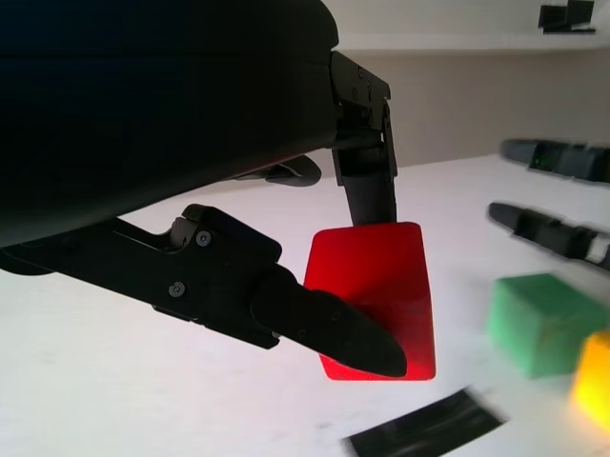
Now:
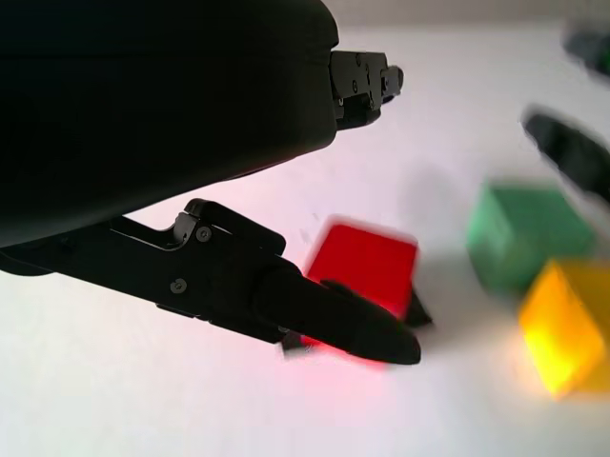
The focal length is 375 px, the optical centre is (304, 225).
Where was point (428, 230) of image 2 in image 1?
[436, 301]
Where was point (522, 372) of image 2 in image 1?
[580, 410]
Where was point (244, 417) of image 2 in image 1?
out of view
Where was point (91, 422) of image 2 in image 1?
out of view
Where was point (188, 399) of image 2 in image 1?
out of view
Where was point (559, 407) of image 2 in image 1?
out of view
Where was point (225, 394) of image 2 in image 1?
out of view
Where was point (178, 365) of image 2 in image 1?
out of view
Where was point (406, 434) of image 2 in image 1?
out of view
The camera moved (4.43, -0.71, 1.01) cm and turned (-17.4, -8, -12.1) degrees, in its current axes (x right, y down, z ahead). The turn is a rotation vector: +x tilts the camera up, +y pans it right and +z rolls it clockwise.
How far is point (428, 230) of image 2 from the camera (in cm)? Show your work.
In image 1: (436, 301)
Lens distortion: small
Corrected for the turn = (436, 301) rotated by (17.4, 8, 12.1) degrees = (486, 220)
Parallax in x = 486 - 428 = 58 px
Pixels from centre = 486 - 304 = 182 px
Depth = (focal length × move right - pixels from centre × move ahead) / parallax = (375 × 4.43 - 182 × 1.01) / 58 = (1661.25 - 183.82) / 58 = 1477.43 / 58 = 25.5 cm
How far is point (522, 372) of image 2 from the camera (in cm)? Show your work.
In image 1: (580, 410)
Lens distortion: small
Corrected for the turn = (580, 410) rotated by (17.4, 8, 12.1) degrees = (594, 352)
Parallax in x = 594 - 522 = 72 px
Pixels from centre = 594 - 304 = 290 px
Depth = (focal length × move right - pixels from centre × move ahead) / parallax = (375 × 4.43 - 290 × 1.01) / 72 = (1661.25 - 292.9) / 72 = 1368.35 / 72 = 19.0 cm
